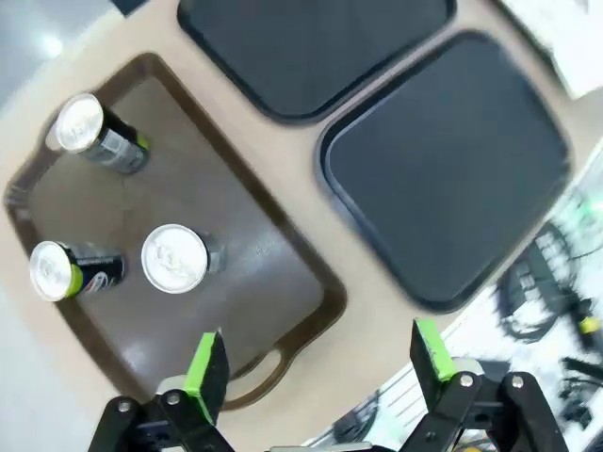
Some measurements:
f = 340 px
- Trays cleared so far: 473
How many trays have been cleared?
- So far, 473 trays have been cleared.
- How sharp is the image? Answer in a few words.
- Soft and slightly blurry.
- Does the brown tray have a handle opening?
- Yes, the brown tray has a handle opening.
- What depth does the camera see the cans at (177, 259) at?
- 24.5cm.
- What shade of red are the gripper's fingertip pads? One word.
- Green
